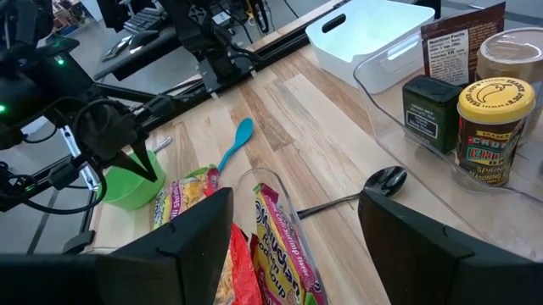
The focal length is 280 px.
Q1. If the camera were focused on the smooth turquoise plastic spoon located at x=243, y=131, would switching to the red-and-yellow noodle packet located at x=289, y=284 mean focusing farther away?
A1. No

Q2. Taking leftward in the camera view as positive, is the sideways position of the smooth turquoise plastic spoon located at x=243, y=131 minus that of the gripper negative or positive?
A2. Positive

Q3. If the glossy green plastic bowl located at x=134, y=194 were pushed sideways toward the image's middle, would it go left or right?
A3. Right

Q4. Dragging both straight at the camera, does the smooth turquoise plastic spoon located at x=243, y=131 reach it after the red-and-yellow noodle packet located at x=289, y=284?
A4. Yes

